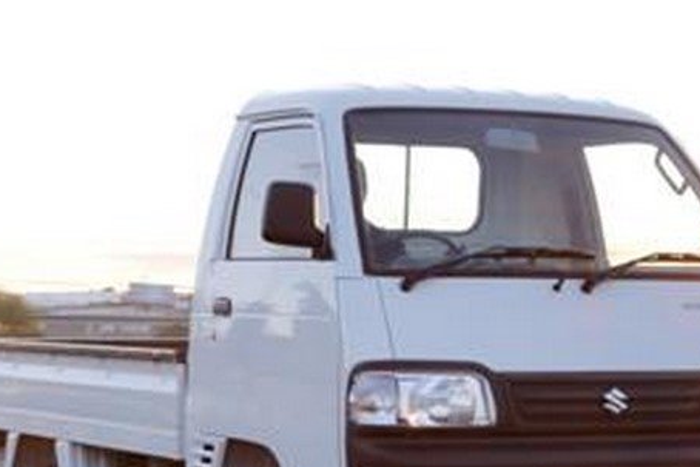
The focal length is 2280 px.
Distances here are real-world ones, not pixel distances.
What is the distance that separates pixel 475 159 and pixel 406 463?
1767mm

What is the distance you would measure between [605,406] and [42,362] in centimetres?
389

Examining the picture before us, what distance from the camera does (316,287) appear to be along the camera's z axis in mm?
8124

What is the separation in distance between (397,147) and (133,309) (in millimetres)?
3730

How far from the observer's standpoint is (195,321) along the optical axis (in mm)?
9104

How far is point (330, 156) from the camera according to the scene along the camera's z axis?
27.6 feet

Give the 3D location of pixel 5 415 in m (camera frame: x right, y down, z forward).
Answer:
(-1.69, 0.90, 11.34)

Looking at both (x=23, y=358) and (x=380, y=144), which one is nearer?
(x=380, y=144)

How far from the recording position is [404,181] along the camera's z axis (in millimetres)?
8648

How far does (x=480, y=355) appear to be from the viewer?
775 cm

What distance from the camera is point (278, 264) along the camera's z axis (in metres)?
8.46

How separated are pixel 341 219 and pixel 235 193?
3.11ft

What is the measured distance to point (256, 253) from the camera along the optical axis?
8742 millimetres

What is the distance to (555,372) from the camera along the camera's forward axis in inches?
308

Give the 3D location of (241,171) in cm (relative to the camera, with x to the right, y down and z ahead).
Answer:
(-43, -24, 906)

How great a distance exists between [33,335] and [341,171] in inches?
188

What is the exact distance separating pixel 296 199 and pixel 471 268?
660 millimetres

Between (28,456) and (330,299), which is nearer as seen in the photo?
(330,299)

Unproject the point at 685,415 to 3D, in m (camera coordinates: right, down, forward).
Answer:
(1.19, 0.64, 8.01)

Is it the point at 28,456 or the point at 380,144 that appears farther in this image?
the point at 28,456

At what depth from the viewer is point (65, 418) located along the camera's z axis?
34.2 ft
